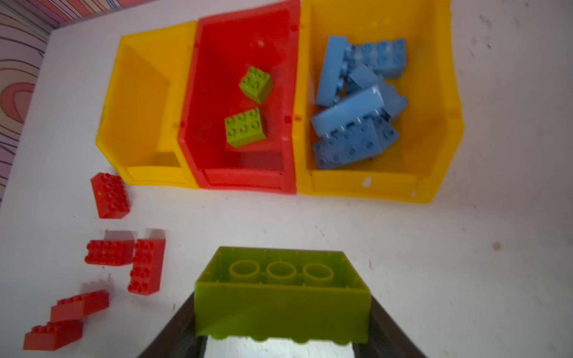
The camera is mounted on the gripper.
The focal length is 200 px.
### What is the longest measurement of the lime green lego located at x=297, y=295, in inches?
2.5 inches

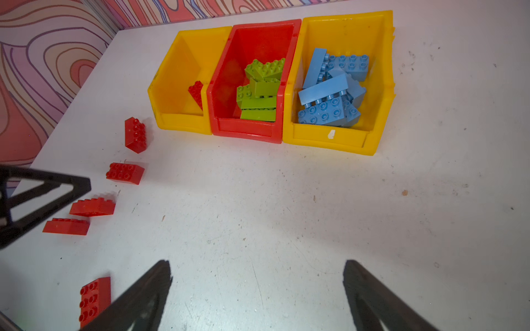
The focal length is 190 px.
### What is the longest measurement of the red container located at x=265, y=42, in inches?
7.3 inches

